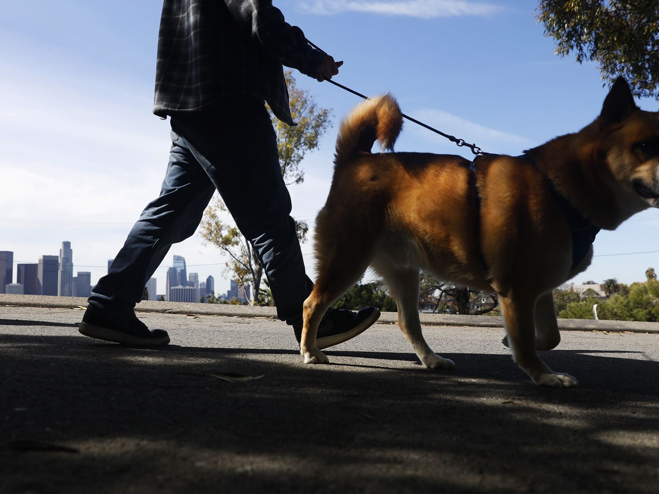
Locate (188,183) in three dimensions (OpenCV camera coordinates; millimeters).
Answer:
(-888, -402, 3549)

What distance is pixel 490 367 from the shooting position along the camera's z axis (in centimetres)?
362

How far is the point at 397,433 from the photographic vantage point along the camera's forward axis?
1.87 meters

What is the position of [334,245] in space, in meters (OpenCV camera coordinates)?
(0.03, -0.01, 3.27)

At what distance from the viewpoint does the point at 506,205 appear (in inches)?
117

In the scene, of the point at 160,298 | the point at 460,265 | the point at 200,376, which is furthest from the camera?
the point at 160,298

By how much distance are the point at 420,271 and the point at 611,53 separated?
12509 mm

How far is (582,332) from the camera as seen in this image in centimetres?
730

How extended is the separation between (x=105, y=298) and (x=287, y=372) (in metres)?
1.31

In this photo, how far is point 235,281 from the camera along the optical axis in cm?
2891

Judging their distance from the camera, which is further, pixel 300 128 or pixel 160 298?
pixel 300 128

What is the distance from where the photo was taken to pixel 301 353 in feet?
10.8

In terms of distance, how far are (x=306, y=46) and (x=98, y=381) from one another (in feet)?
6.94

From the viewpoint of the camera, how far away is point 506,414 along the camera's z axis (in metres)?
2.24

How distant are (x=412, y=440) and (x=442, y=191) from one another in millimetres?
1621

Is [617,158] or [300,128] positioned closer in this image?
[617,158]

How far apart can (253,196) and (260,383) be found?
3.97ft

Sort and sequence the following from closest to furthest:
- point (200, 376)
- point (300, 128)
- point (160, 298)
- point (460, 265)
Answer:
point (200, 376)
point (460, 265)
point (160, 298)
point (300, 128)

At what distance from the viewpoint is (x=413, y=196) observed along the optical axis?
3154 mm

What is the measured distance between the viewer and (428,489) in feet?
4.64

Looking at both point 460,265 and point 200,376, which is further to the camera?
point 460,265

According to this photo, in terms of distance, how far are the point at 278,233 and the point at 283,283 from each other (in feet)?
1.02

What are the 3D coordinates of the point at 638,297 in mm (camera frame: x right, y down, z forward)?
(28821, 4742, 53333)
